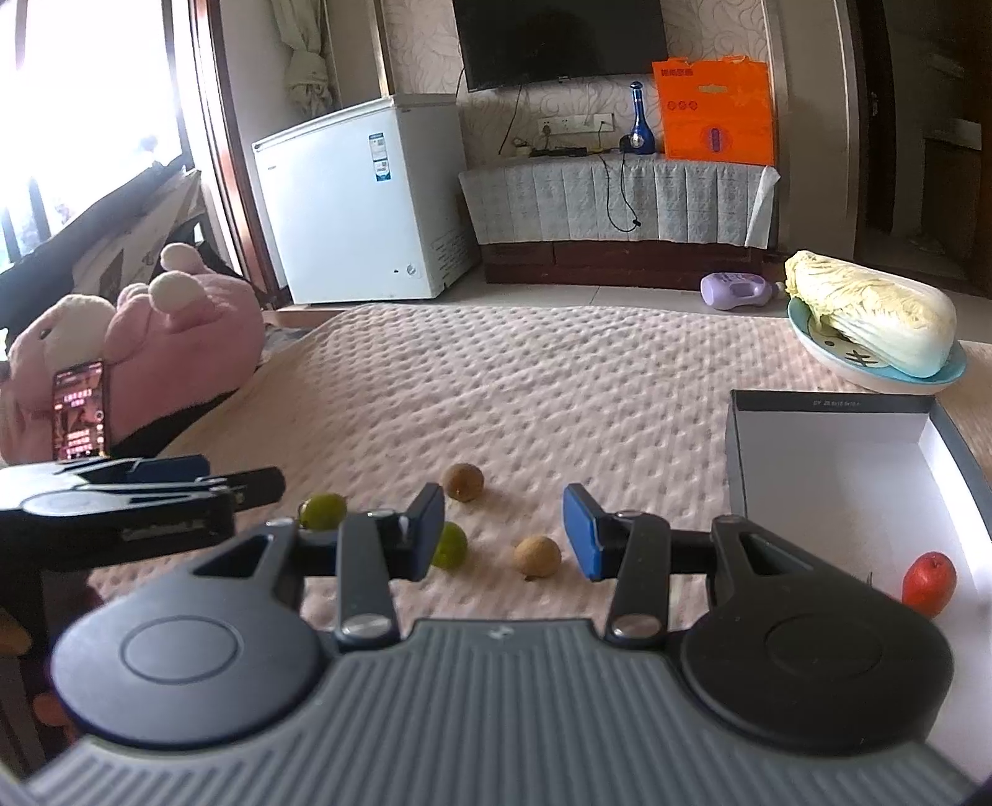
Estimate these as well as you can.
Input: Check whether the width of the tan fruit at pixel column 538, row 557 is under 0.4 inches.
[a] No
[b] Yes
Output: [a] No
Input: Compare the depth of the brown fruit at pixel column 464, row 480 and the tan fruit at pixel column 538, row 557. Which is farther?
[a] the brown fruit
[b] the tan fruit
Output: [a] the brown fruit
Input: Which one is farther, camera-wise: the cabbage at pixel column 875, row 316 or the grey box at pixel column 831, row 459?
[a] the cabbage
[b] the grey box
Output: [a] the cabbage
